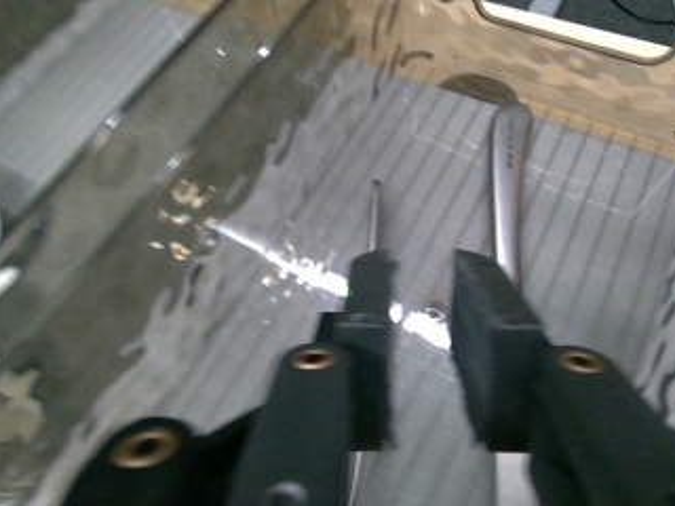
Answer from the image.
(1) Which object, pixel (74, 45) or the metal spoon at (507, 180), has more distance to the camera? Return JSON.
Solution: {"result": "pixel (74, 45)"}
